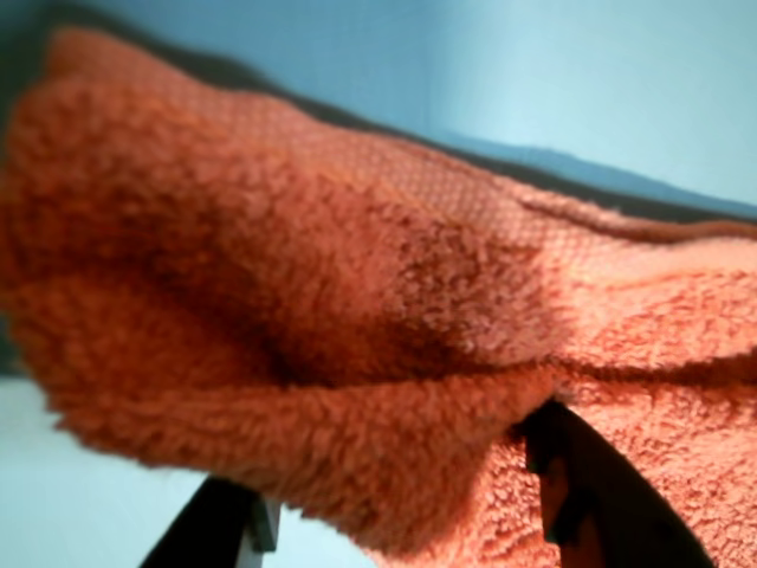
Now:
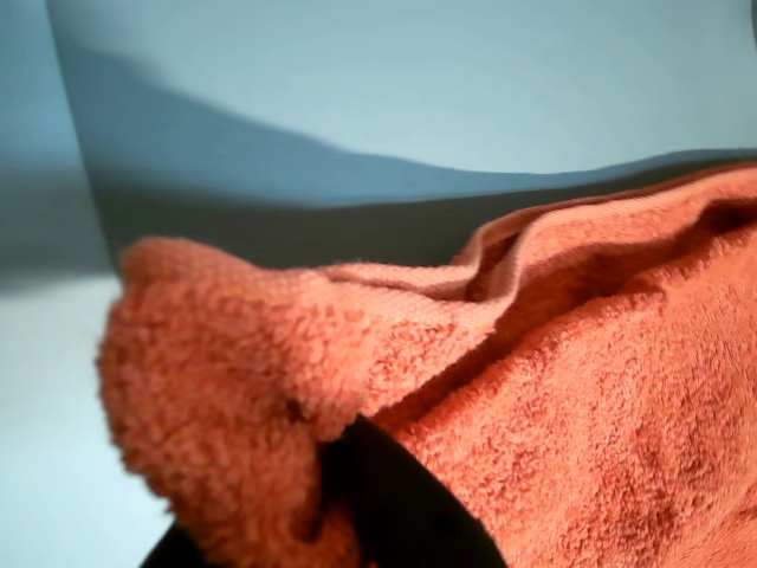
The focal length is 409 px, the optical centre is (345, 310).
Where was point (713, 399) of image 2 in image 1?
out of view
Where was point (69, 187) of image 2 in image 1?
out of view
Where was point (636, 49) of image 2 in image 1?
out of view
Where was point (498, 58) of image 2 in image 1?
out of view
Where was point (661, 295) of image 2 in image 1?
out of view
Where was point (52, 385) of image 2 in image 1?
out of view
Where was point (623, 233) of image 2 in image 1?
out of view
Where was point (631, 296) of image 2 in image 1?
out of view
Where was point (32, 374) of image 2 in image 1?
out of view
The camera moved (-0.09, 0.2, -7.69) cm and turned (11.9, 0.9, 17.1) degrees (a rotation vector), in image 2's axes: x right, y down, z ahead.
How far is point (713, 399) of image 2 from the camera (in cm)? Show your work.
Match in image 1: out of view, so can't triangulate
Depth by eye ≈ 16.9 cm
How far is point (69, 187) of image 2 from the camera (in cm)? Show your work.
Match in image 1: out of view, so can't triangulate
Depth by eye ≈ 10.6 cm
